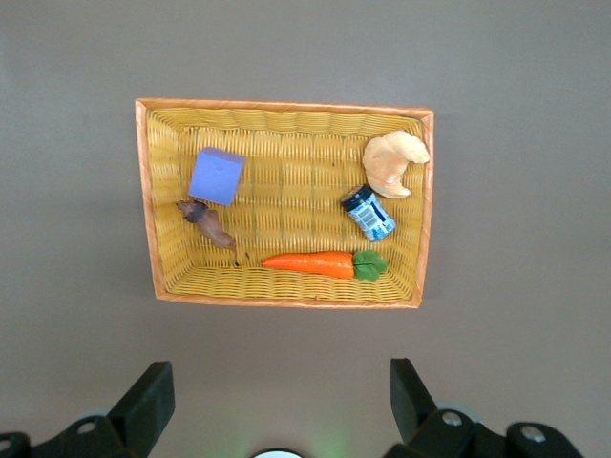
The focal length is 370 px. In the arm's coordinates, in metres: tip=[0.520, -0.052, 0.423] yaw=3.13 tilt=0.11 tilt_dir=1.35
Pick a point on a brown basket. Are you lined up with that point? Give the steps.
Brown basket: at (302, 148)
Where the gripper would land: (303, 209)
Gap right in the image: about -0.001 m
Gap up in the image: about 0.092 m
Image right, in the arm's axes = (cos(yaw), sin(yaw)) = (cos(3.13), sin(3.13)) = (-1.000, 0.012)
Image up, in the arm's axes = (-sin(yaw), cos(yaw)) = (-0.012, -1.000)
Move = gap right * image right + gap up * image up = -0.001 * (-1.000, 0.012) + 0.092 * (-0.012, -1.000) = (0.000, -0.092) m
Target = tip + move = (0.520, -0.052) + (0.000, -0.092) = (0.520, -0.144) m
Length of the move = sqrt(0.000^2 + (-0.092)^2) = 0.092 m
Lined up (within 0.02 m)? 0.092 >= 0.02, so no
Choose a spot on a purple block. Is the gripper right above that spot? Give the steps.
Purple block: at (217, 171)
Where the gripper would land: (303, 209)
Gap right in the image: about -0.113 m
Gap up in the image: about 0.064 m
Image right, in the arm's axes = (cos(yaw), sin(yaw)) = (cos(3.13), sin(3.13)) = (-1.000, 0.012)
Image up, in the arm's axes = (-sin(yaw), cos(yaw)) = (-0.012, -1.000)
Move = gap right * image right + gap up * image up = -0.113 * (-1.000, 0.012) + 0.064 * (-0.012, -1.000) = (0.112, -0.065) m
Target = tip + move = (0.520, -0.052) + (0.112, -0.065) = (0.632, -0.117) m
Length of the move = sqrt(0.112^2 + (-0.065)^2) = 0.129 m
Lined up (within 0.02 m)? 0.129 >= 0.02, so no
